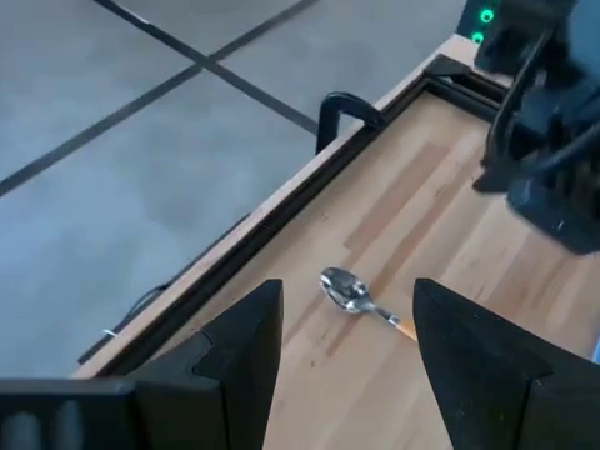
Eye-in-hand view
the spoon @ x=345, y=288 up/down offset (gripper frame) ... 161 mm down
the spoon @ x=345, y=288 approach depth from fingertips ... 305 mm
